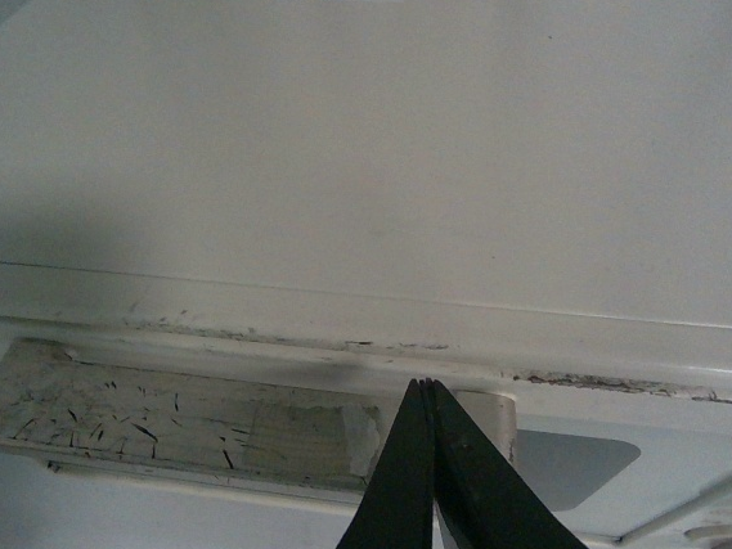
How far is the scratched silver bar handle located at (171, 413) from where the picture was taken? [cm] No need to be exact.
12
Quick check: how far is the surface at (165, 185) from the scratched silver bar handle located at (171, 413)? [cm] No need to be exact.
7
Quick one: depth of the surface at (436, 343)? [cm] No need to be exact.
12
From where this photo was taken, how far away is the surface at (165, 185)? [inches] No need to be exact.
6
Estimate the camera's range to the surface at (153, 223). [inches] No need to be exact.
5
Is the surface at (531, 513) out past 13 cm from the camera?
Nope
